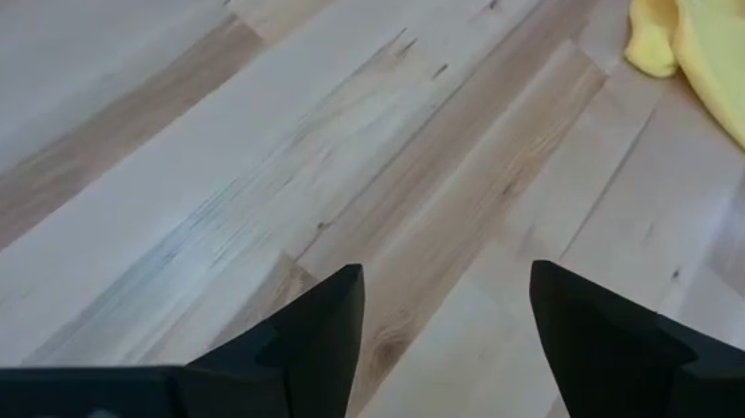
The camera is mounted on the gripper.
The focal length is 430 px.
the yellow towel @ (737, 33) L/R: right
gripper advance to level with the yellow towel @ (737, 33): 303mm
